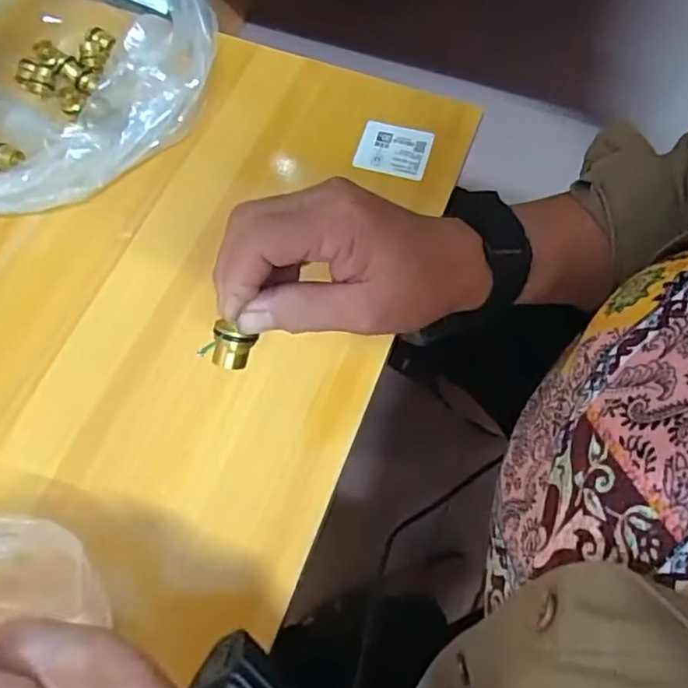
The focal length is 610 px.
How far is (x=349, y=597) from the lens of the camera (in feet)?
2.80

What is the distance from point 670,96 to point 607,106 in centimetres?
16.7

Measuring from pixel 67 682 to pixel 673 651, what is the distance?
20.6cm

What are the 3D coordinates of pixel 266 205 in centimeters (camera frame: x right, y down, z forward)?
(-3.5, -6.6, 27.9)

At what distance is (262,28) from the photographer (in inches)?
46.26

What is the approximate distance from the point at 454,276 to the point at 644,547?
0.14 metres

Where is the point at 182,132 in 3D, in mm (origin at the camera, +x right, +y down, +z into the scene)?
(-133, -180, 498)

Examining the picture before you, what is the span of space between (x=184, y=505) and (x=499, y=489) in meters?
0.20

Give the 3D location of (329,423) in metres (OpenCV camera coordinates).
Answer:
(-0.007, 0.048, 0.420)

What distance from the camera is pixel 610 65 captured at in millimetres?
1406

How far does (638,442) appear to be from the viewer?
21.3 centimetres

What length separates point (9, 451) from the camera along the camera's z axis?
17.21 inches

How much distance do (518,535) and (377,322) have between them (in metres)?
0.13

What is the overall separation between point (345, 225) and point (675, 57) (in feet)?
5.14

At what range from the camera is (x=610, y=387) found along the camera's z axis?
23.1 cm

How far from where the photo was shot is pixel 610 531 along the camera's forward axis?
211 mm

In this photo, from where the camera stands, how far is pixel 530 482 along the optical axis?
309 mm

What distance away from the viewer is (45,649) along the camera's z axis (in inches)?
10.51
